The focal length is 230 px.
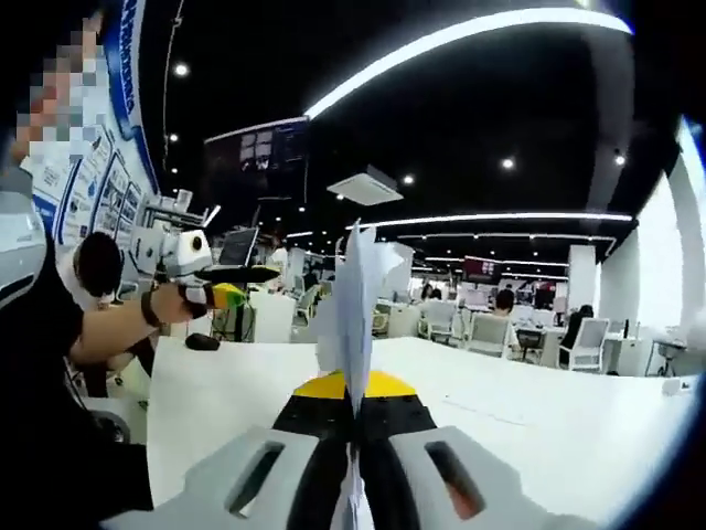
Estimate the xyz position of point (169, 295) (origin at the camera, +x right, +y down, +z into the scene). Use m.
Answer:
(-0.289, 0.042, 0.280)

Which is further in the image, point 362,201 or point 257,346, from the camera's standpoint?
point 362,201

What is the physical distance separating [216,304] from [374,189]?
341.3 cm

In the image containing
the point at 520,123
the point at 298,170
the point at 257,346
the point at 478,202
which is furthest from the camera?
the point at 478,202

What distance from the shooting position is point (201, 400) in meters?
0.287

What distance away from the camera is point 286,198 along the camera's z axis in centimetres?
84.2

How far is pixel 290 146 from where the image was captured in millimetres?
782

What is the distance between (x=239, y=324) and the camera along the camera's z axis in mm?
912

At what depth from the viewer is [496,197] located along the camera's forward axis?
328.0 cm

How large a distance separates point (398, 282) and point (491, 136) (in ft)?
12.250

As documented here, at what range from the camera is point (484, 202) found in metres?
3.587

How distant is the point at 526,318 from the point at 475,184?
2.202 m

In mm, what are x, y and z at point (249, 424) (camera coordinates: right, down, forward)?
(-159, 240, 273)

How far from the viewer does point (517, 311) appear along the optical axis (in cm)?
273.8

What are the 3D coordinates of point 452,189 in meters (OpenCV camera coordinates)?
(1.670, -1.329, 3.496)

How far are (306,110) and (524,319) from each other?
378.7 cm

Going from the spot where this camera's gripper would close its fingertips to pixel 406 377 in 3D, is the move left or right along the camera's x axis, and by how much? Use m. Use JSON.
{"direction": "right", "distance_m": 0.141}

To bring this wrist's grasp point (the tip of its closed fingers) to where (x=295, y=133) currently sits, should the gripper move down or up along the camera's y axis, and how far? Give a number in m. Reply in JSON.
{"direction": "up", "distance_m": 0.574}

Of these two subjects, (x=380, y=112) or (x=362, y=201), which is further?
(x=362, y=201)

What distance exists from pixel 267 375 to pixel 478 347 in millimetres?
2253

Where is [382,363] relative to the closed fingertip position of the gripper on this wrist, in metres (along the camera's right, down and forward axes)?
(0.083, 0.257, 0.587)

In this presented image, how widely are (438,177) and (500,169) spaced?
3.322 ft

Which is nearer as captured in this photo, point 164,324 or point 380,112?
point 164,324

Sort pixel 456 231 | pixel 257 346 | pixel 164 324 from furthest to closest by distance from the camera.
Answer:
pixel 456 231, pixel 257 346, pixel 164 324

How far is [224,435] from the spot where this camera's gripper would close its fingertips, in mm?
280

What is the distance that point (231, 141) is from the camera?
83.4 centimetres

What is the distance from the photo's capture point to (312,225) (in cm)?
558.3
